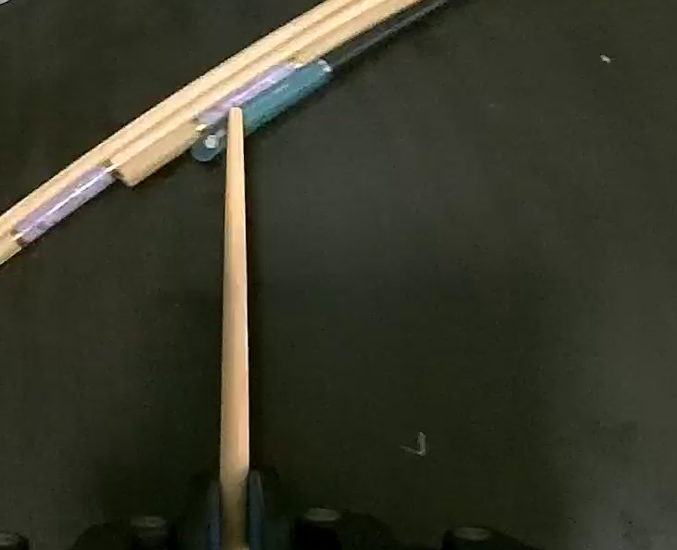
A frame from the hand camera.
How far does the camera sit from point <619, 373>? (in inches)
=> ~6.2 in.
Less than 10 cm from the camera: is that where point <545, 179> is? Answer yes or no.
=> No.
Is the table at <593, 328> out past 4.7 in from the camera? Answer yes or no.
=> Yes.
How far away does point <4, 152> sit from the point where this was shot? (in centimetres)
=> ~21.8 cm.
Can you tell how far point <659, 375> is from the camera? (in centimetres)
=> ~15.7 cm.
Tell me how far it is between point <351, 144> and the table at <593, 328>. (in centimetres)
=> ~8.5 cm.
